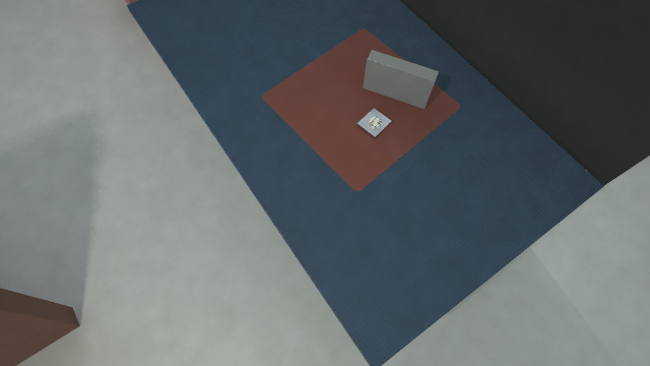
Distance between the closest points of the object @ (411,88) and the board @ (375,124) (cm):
5.9
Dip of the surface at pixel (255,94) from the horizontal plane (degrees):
0
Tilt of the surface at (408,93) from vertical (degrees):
0
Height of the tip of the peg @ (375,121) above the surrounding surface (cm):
1.1
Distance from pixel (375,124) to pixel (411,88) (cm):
13.0
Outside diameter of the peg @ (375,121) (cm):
3.0
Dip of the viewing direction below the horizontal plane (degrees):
64
